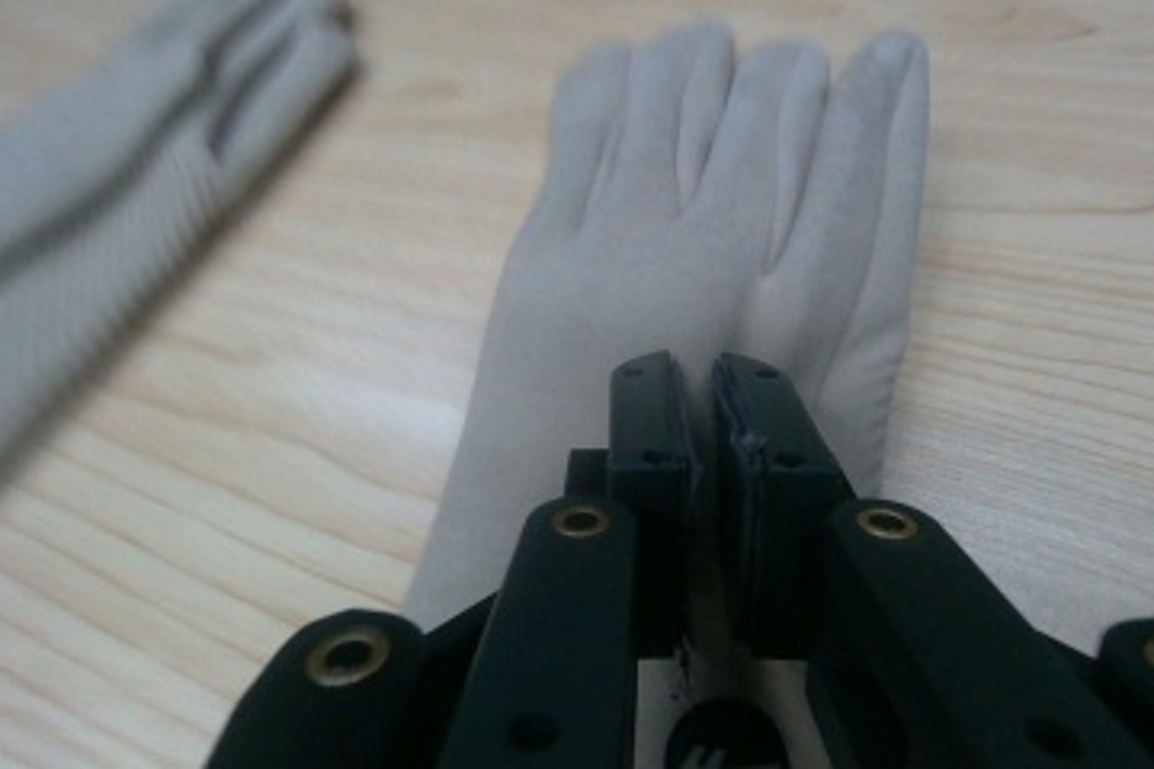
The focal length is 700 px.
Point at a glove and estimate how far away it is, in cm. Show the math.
Pixel: (716, 238)
Opposite edges: (500, 281), (888, 395)
Apparent span = √((888 - 500)² + (395 - 281)²) = 404 px
True span ≈ 8.3 cm
Distance from the camera = focal length · true span / apparent span = 700 · 8.3 / 404 = 14.4 cm
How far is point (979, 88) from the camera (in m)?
0.18
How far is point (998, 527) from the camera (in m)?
0.12
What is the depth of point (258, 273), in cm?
16.5
